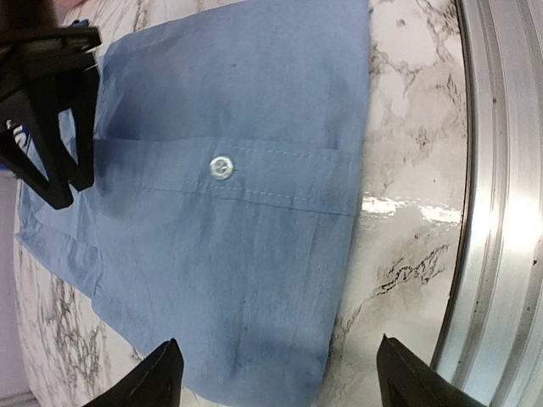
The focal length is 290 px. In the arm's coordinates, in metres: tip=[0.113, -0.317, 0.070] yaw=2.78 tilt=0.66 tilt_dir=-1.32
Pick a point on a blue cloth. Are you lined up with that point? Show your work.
Blue cloth: pixel (229, 267)
Going straight down, the gripper lands at: (318, 322)
Gap right in the image ≈ -0.046 m
Gap up in the image ≈ 0.028 m
Image right, in the arm's axes = (cos(yaw), sin(yaw)) = (cos(2.78), sin(2.78)) = (-0.935, 0.354)
Image up, in the arm's axes = (-sin(yaw), cos(yaw)) = (-0.354, -0.935)
Move = gap right × image right + gap up × image up = -0.046 × (-0.935, 0.354) + 0.028 × (-0.354, -0.935) = (0.033, -0.042) m
Target = tip + move = (0.113, -0.317) + (0.033, -0.042) = (0.146, -0.359) m
Length of the move = √(0.033² + (-0.042)²) = 0.053 m
Lined up (within 0.02 m)? 0.053 ≥ 0.02, so no
